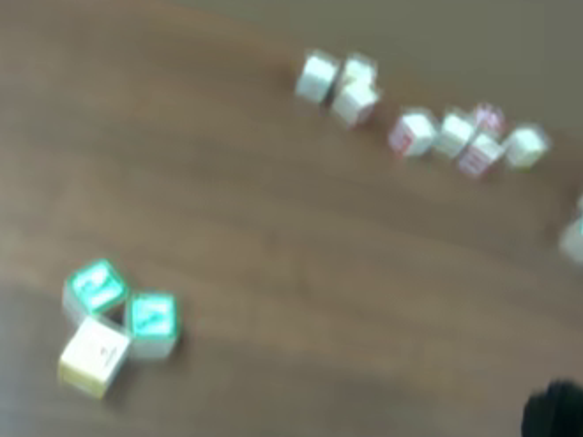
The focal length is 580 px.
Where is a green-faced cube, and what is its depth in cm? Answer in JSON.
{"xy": [152, 315], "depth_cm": 35.6}
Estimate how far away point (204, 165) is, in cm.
48.5
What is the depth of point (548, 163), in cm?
65.1
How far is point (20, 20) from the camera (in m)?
0.523
